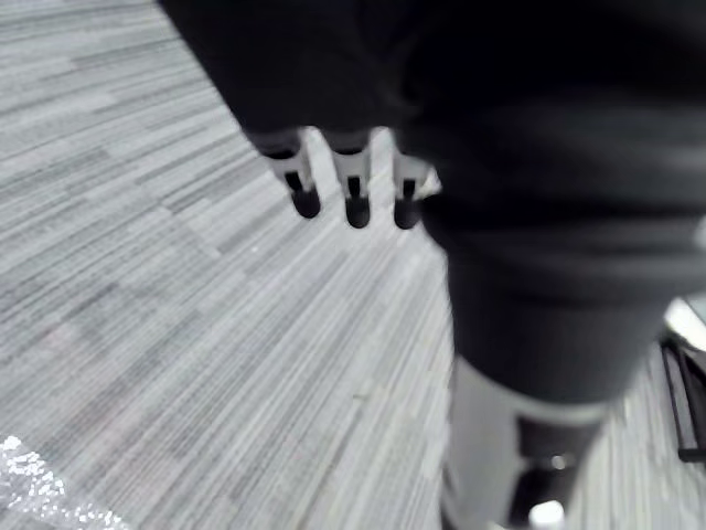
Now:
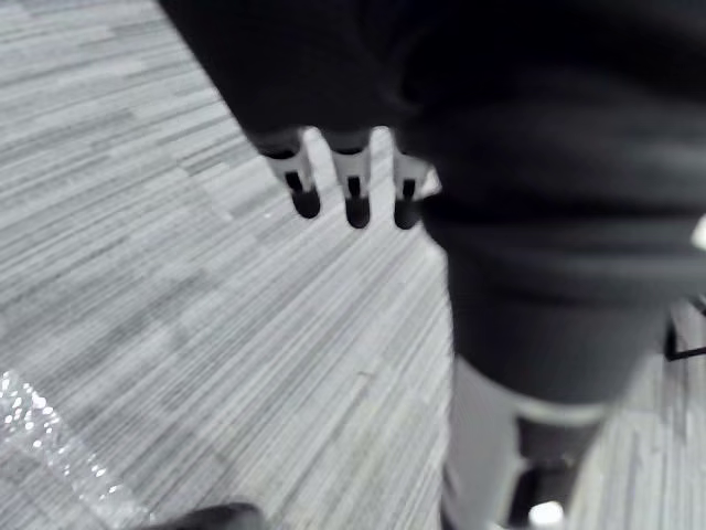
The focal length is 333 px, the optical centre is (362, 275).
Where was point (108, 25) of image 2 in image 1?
[68, 57]
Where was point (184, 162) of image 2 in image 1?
[166, 201]
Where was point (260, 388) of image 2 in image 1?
[264, 423]
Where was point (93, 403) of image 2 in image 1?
[102, 460]
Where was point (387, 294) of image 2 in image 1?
[371, 316]
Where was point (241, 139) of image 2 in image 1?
[219, 173]
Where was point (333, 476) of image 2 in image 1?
[339, 498]
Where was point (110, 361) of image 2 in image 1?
[114, 415]
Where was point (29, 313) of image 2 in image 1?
[23, 374]
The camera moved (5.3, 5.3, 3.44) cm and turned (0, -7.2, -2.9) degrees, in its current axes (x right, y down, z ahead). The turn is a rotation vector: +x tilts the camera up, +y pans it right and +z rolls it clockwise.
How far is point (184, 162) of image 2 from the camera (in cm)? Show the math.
In image 1: (166, 201)
Lens distortion: small
Corrected for the turn = (166, 201) rotated by (0, 7.2, 2.9) degrees = (222, 197)
Shift in x = 222 - 184 = 38 px
Pixels from centre = 222 - 362 = -140 px
Depth = (focal length * move right - pixels from centre * move ahead) / shift = (333 * 5.3 - (-140) * 3.44) / 38 = (1764.9 - (-481.6)) / 38 = 2246.5 / 38 = 59.1 cm
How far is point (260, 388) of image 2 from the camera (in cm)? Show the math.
In image 1: (264, 423)
Lens distortion: small
Corrected for the turn = (264, 423) rotated by (0, 7.2, 2.9) degrees = (301, 415)
Shift in x = 301 - 260 = 41 px
Pixels from centre = 301 - 362 = -61 px
Depth = (focal length * move right - pixels from centre * move ahead) / shift = (333 * 5.3 - (-61) * 3.44) / 41 = (1764.9 - (-209.84)) / 41 = 1974.74 / 41 = 48.2 cm
